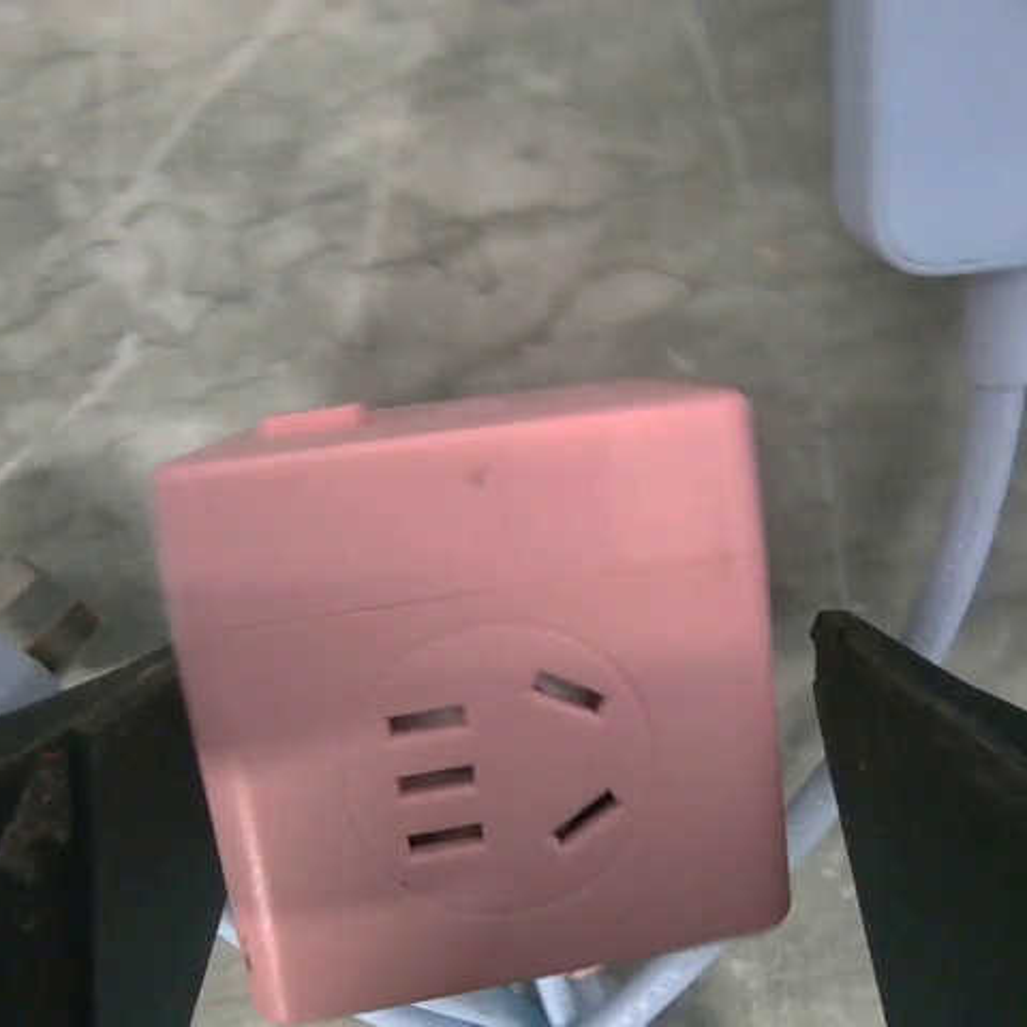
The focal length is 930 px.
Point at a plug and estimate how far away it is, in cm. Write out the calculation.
Location: (467, 572)
Opposite edges: (195, 735), (769, 640)
Span in the image = √((769 - 195)² + (735 - 640)²) = 582 px
True span ≈ 5.8 cm
Distance = focal length · true span / span in the image = 930 · 5.8 / 582 = 9.3 cm
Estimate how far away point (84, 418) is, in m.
0.153
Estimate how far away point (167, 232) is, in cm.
14.1
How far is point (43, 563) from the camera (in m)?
0.163
